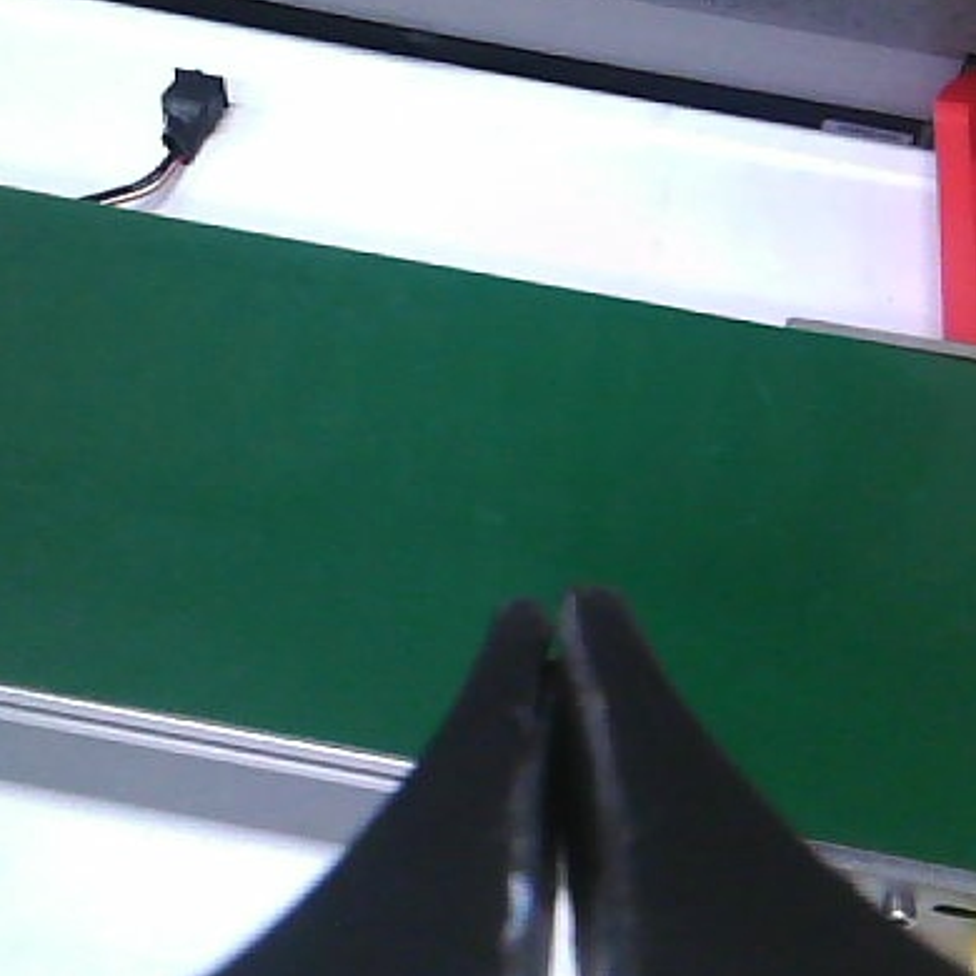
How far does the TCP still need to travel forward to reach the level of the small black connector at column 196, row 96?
15.7 in ahead.
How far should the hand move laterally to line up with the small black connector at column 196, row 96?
Best guess: 5.8 in to the left.
